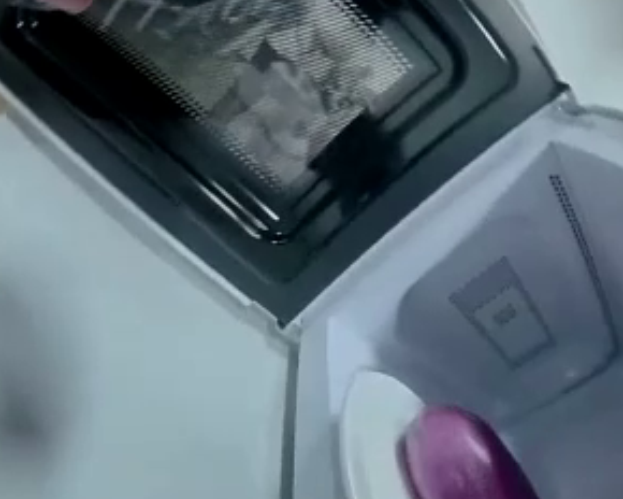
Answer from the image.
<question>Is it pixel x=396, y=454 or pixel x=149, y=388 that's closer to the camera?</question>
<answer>Of pixel x=396, y=454 and pixel x=149, y=388, the lower depth value goes to pixel x=396, y=454.</answer>
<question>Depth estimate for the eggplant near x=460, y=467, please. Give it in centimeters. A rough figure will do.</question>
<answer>The picture puts the eggplant near x=460, y=467 at a depth of 11 cm.</answer>
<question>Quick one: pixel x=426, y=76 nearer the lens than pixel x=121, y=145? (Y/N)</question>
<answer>Y.</answer>
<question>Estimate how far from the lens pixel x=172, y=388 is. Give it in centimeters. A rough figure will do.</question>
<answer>The distance from the camera to pixel x=172, y=388 is 16 cm.</answer>
